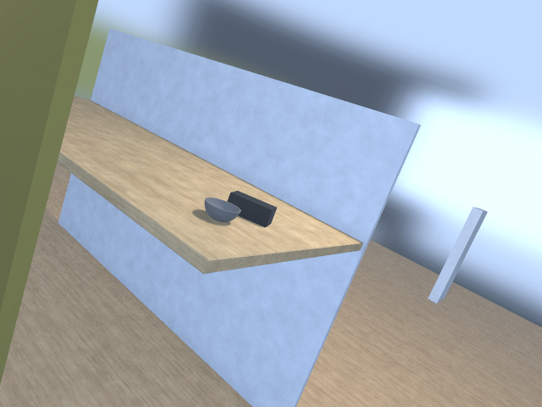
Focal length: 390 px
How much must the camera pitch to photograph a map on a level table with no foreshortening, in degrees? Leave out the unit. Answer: 78
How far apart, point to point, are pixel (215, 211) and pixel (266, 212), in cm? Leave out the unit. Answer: 16.8
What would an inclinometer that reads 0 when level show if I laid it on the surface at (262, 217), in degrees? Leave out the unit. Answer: 90
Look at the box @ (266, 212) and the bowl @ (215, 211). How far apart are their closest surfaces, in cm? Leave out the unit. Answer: 5.3
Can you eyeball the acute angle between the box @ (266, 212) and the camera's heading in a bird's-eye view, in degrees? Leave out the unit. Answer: 80
